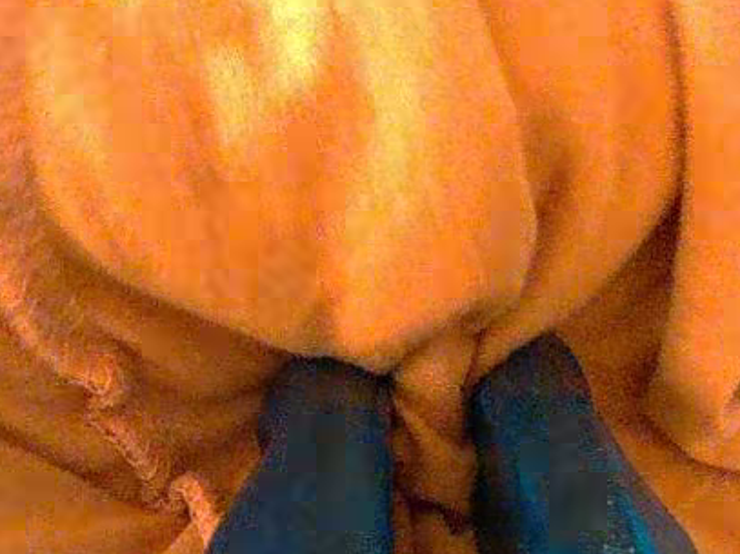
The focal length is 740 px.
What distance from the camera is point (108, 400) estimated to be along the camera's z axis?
7.9cm

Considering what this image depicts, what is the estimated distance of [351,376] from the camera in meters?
0.08

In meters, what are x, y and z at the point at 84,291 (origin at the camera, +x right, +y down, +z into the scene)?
(-0.028, 0.001, 0.072)

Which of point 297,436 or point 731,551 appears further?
point 731,551

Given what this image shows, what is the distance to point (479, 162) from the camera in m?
0.07

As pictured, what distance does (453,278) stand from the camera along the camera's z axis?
67mm

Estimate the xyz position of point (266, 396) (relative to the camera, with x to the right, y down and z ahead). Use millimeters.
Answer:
(-12, 14, 82)

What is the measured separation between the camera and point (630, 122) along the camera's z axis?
0.07m

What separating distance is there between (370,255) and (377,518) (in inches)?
0.93

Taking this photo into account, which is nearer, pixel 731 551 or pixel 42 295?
pixel 42 295

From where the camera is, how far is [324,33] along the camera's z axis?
2.54 inches

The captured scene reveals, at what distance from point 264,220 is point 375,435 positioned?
2.3 centimetres

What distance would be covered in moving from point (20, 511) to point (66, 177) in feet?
0.14

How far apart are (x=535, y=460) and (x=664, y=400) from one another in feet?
0.10

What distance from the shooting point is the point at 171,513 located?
8.6 cm

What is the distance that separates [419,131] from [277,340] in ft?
0.08

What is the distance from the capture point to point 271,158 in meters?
0.07

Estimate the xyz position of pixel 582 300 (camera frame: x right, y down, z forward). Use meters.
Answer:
(0.023, 0.003, 0.079)

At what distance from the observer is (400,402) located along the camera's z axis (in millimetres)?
75
